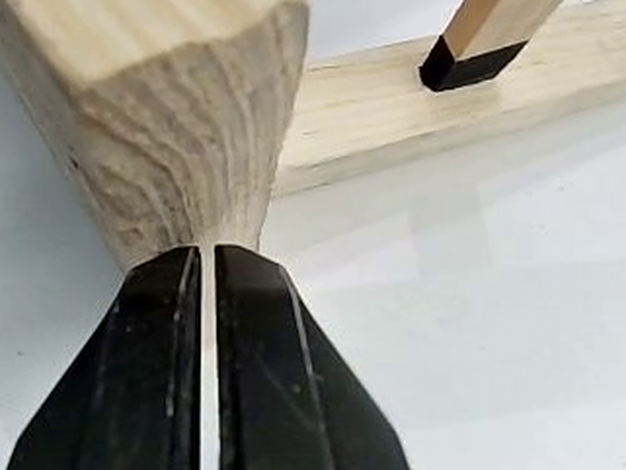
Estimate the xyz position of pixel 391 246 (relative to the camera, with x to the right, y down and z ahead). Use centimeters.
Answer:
(2.5, 0.4, 20.4)

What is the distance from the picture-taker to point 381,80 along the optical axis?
7.94 inches

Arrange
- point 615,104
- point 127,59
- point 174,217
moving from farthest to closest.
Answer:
1. point 615,104
2. point 174,217
3. point 127,59

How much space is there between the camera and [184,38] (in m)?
0.063

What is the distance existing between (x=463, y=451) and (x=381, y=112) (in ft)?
0.345

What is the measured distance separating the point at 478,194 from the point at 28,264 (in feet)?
0.504

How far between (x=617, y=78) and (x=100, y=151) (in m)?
0.209

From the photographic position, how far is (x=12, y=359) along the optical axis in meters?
0.157

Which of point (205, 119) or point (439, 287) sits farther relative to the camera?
point (439, 287)

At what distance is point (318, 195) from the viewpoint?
0.205m

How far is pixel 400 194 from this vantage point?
21.3 centimetres

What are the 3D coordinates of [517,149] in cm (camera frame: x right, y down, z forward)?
(7.3, -3.2, 23.3)

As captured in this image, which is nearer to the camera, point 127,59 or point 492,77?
point 127,59

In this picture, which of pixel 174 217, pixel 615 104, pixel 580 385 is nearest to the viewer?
pixel 174 217

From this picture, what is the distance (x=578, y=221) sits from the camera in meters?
0.226

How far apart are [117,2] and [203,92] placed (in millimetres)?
14

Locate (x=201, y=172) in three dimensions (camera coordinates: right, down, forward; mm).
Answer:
(-16, -9, 84)

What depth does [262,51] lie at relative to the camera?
0.071 metres

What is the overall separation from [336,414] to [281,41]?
4.4 centimetres

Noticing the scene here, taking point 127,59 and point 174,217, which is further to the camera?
point 174,217

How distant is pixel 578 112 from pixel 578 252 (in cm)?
6.0

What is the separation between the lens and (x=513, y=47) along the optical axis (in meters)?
0.195

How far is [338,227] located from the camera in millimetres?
202
